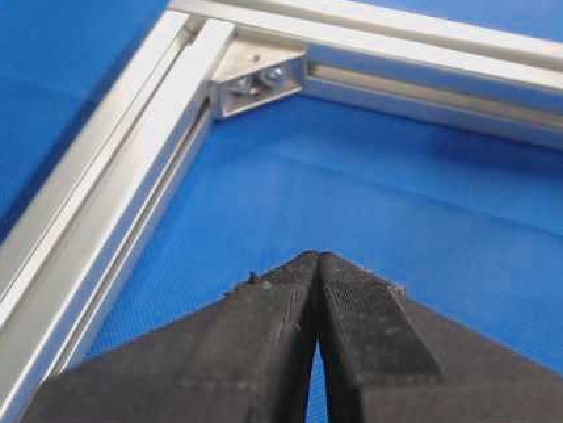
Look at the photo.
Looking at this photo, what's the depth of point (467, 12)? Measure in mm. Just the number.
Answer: 391
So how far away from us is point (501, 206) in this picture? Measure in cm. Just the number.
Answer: 30.7
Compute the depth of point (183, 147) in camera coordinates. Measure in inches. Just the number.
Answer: 12.4
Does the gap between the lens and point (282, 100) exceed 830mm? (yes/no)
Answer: No.
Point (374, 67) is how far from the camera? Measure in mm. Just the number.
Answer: 332
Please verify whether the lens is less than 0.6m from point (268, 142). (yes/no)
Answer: Yes.
